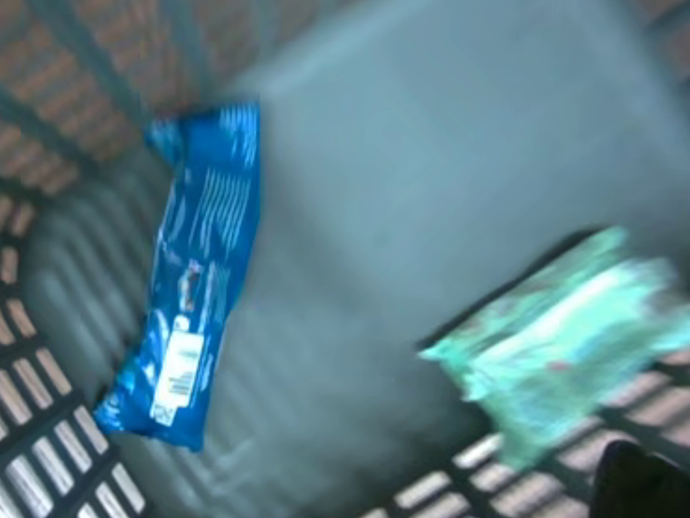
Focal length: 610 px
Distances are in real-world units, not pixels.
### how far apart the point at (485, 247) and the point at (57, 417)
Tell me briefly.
~0.243 meters

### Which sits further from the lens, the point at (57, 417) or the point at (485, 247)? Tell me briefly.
The point at (485, 247) lies farther out.

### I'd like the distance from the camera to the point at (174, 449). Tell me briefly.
Maybe 0.326 meters.

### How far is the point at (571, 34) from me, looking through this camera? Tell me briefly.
Roughly 0.360 meters from the viewpoint.

